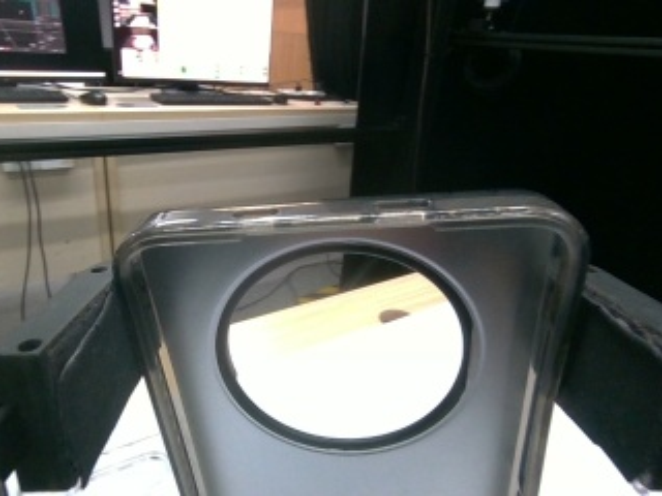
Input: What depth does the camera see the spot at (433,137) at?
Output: 1.63 metres
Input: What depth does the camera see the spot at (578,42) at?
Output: 1.23 metres
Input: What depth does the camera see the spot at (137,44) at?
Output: 1.53 metres
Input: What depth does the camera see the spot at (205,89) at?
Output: 1.80 metres
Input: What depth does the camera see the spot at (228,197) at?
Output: 1.69 metres
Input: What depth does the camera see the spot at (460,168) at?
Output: 1.65 metres
